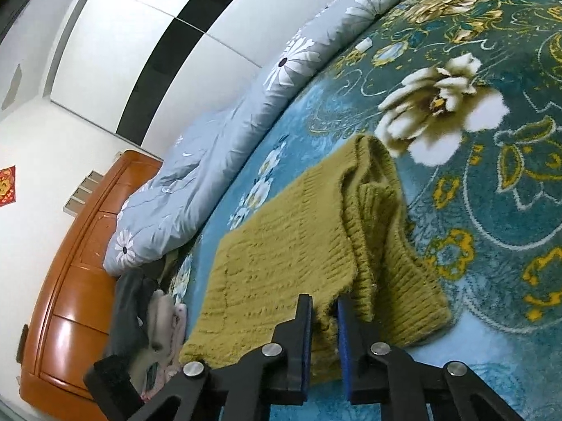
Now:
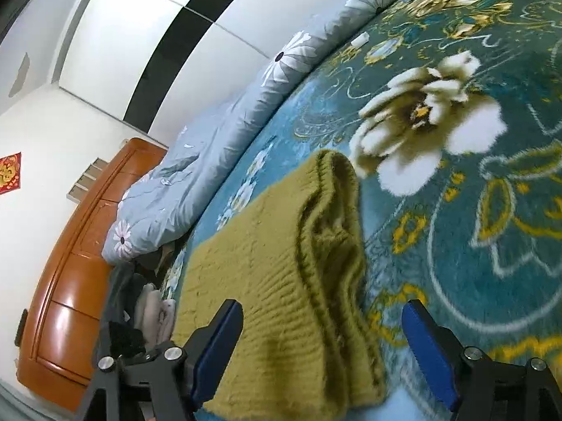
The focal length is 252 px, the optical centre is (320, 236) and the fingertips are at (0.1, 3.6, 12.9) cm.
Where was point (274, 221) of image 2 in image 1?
[323, 196]
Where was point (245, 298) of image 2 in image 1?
[296, 267]
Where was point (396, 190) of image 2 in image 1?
[429, 162]
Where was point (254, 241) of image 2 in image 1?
[303, 216]
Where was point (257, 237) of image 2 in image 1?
[305, 212]
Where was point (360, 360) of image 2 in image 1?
[423, 288]
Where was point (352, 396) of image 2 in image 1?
[421, 323]
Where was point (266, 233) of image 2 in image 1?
[316, 207]
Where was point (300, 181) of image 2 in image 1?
[339, 163]
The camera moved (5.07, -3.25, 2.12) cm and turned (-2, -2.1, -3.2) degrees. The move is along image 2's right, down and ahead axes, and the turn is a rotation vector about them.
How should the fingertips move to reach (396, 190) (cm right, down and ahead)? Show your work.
Match in image 1: (429, 162)
Lens distortion: too large to triangulate
Depth by eye ≈ 16.8 cm
Right of the camera ≈ 5.3 cm
Down from the camera ≈ -3.3 cm
Offset = (right, down, depth) - fingertips = (5.3, -3.3, 16.8) - (0.1, 3.6, 12.9) = (5.2, -6.9, 3.9) cm
Between the fingers? no
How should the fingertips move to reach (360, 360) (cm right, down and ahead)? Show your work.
Match in image 1: (423, 288)
Lens distortion: too large to triangulate
Depth by eye ≈ 12.5 cm
Right of the camera ≈ 2.2 cm
Down from the camera ≈ 6.8 cm
Offset = (right, down, depth) - fingertips = (2.2, 6.8, 12.5) - (0.1, 3.6, 12.9) = (2.1, 3.2, -0.4) cm
Between the fingers? no
